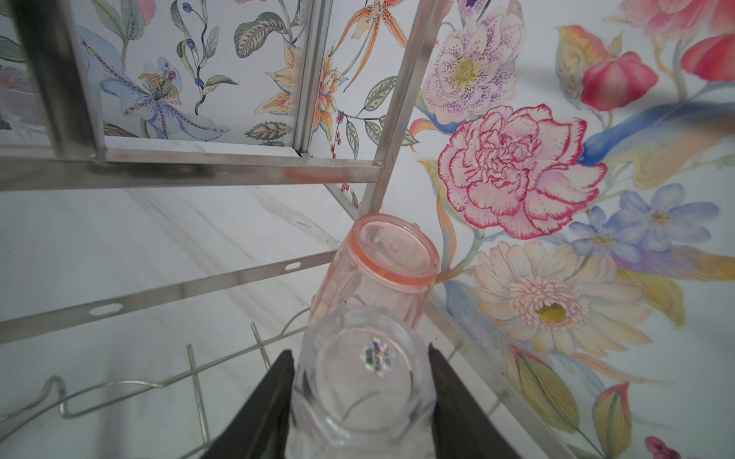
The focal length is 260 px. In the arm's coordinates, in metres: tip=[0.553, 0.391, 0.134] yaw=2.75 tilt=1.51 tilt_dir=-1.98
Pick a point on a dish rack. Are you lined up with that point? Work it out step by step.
Dish rack: pixel (75, 163)
Where the gripper would land if lowered vertically: below the picture
Gap right in the picture ~ -0.114 m
Gap up in the picture ~ 0.035 m
Picture right, in the arm's axes = (cos(yaw), sin(yaw)) = (cos(2.75), sin(2.75)) = (-0.924, 0.382)
Picture up, in the arm's axes = (-sin(yaw), cos(yaw)) = (-0.382, -0.924)
Move = gap right * picture right + gap up * picture up = -0.114 * (-0.924, 0.382) + 0.035 * (-0.382, -0.924) = (0.092, -0.076) m
New position = tip + move = (0.553, 0.391) + (0.092, -0.076) = (0.645, 0.315) m
Distance to move = sqrt(0.092**2 + (-0.076)**2) = 0.119 m
Lined up (within 0.02 m)? 0.119 >= 0.02, so no
